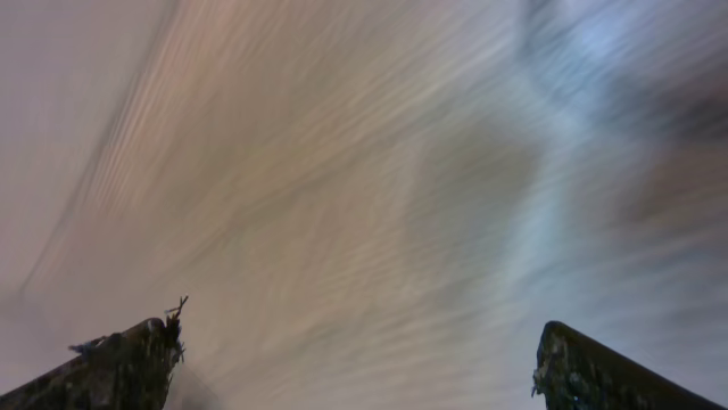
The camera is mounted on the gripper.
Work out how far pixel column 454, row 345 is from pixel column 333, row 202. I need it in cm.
Approx. 10.5 cm
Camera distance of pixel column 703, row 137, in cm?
Approx. 12.2 cm
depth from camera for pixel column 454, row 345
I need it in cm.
Approx. 19.9 cm
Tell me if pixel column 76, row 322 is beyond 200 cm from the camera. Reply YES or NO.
NO
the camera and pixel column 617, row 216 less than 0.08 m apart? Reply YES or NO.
NO
